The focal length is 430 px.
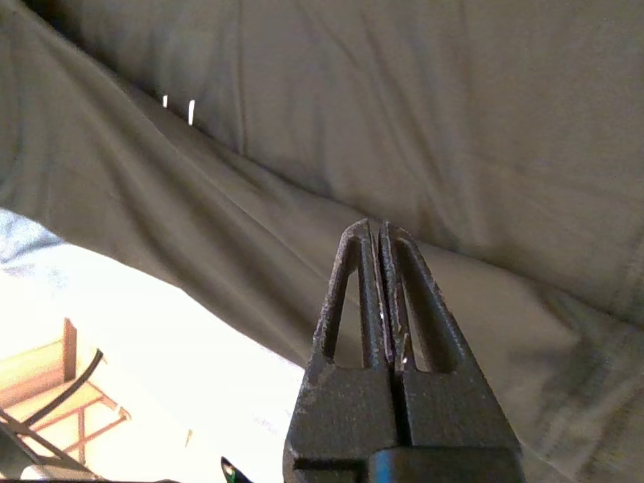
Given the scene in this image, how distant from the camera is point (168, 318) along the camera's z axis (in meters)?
0.36

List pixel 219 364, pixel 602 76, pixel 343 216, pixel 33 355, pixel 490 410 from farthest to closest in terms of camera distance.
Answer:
pixel 33 355 > pixel 219 364 > pixel 343 216 > pixel 602 76 > pixel 490 410

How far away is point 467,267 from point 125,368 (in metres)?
0.36

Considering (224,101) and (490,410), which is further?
(224,101)

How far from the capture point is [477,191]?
0.21 metres

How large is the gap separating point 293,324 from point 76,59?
27.0 cm

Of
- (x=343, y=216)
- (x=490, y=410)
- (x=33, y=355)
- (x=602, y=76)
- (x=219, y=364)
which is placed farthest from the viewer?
(x=33, y=355)

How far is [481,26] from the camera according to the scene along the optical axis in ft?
0.65

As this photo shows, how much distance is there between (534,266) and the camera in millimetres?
202

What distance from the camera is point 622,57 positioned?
0.560 feet

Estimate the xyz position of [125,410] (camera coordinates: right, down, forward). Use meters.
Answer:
(-0.689, 0.597, 1.536)

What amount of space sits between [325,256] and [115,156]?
0.21 meters

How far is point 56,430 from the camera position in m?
1.54

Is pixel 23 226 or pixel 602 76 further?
pixel 23 226

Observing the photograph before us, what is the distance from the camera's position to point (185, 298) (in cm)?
34.2

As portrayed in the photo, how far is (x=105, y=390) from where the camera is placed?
159.1 centimetres

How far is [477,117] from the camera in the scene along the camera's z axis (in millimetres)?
204

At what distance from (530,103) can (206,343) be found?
0.913 feet

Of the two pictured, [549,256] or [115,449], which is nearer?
[549,256]

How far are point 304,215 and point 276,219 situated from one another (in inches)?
0.81

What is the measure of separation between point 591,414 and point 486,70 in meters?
0.16

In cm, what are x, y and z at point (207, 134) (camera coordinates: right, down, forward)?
(-7.9, -7.4, 30.3)

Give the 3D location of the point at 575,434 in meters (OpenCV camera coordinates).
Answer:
(0.110, 0.084, 0.181)
